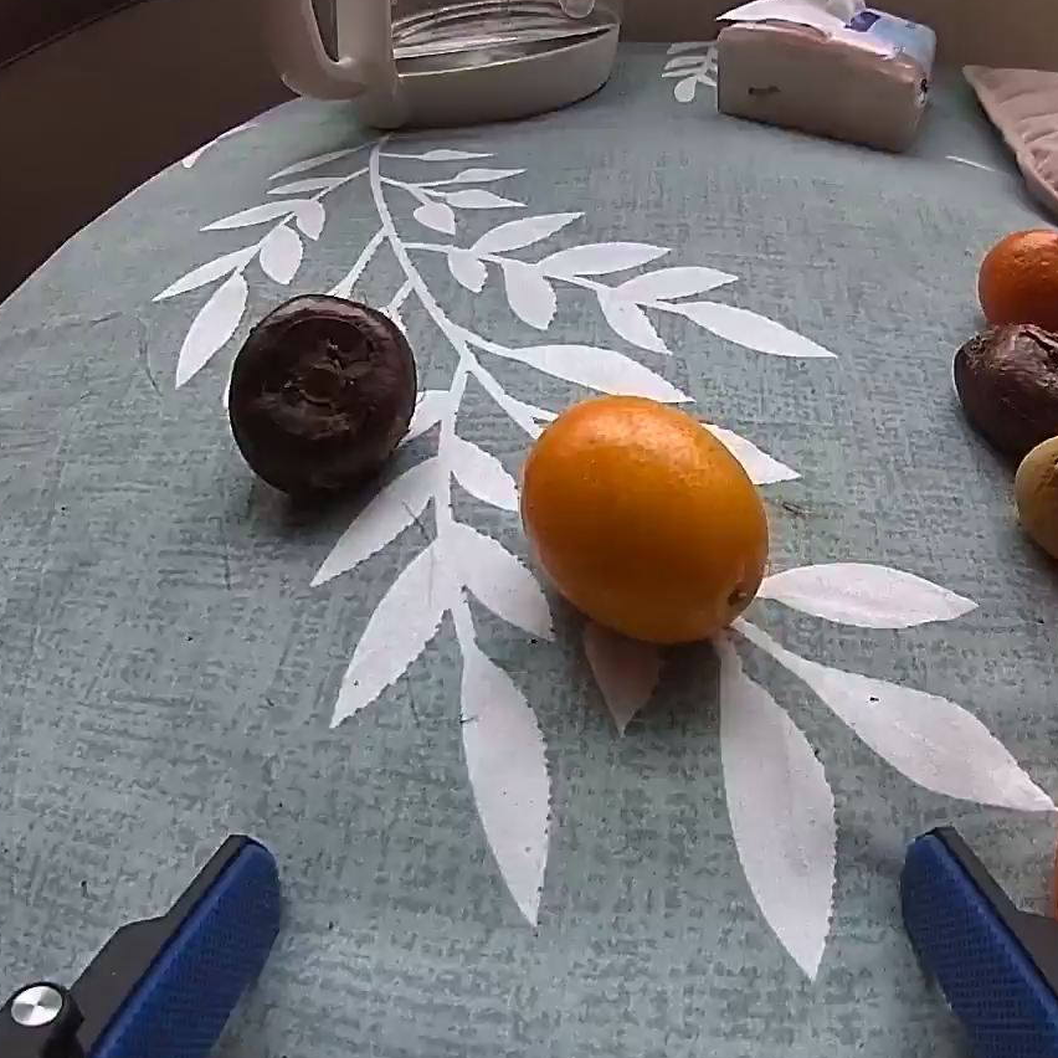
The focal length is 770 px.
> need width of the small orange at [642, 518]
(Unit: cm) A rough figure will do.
4
